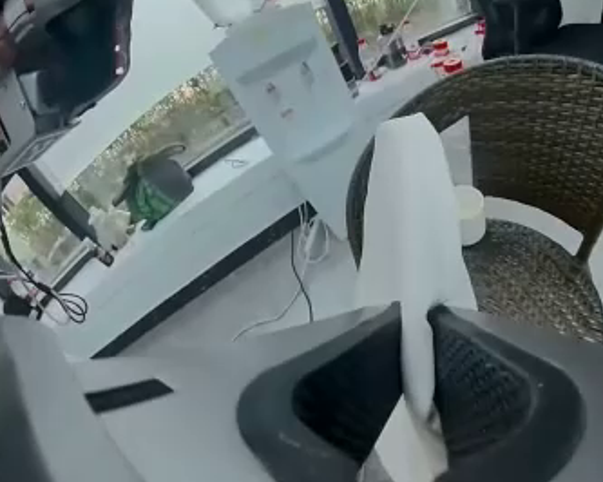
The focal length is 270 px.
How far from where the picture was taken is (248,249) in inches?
56.49

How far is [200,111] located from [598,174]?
1.55 m

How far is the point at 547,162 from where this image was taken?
0.969ft

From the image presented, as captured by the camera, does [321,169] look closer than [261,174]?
Yes

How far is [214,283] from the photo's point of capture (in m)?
1.49

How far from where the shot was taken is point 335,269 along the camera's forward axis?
110.5 cm

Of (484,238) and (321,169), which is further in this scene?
(321,169)

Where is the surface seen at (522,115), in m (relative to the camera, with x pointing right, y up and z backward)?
(0.326, 0.184, -0.291)

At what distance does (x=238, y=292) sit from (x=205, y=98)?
0.92 meters

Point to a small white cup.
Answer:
(468, 212)

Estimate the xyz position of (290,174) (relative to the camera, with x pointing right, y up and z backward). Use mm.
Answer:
(-41, 211, -910)

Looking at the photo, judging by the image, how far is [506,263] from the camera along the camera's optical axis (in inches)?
15.71

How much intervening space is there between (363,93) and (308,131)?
1.515 ft

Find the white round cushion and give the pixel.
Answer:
(410, 212)

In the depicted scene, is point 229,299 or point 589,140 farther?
point 229,299

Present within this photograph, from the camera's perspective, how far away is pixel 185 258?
1.36m

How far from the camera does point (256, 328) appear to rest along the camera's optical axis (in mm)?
1187

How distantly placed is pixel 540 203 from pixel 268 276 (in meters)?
1.12

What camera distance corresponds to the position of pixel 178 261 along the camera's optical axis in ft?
4.46
